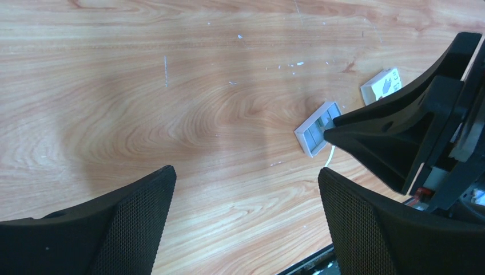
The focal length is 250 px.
Query: On which side, left or right, of the fingers is the small white box @ (384,84)?
Result: Right.
Query: How far from the camera would you say the small white box @ (384,84) is? No need to be exact.
Result: 29 centimeters.
